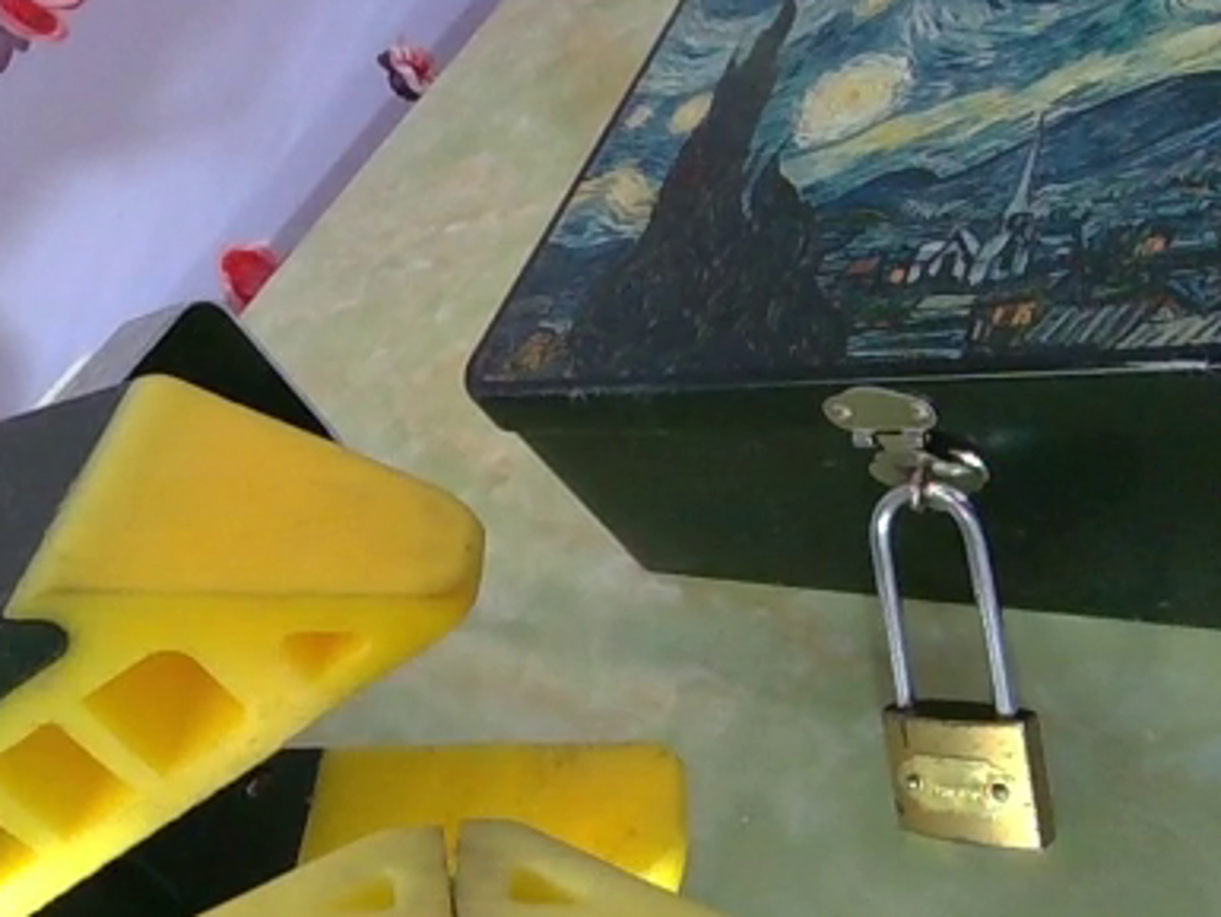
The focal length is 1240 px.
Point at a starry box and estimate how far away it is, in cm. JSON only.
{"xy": [1044, 147], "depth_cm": 24.4}
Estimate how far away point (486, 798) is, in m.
0.146
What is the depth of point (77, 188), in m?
0.718
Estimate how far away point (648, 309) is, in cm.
29.5
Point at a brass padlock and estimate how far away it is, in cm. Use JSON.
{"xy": [968, 769], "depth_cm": 24.3}
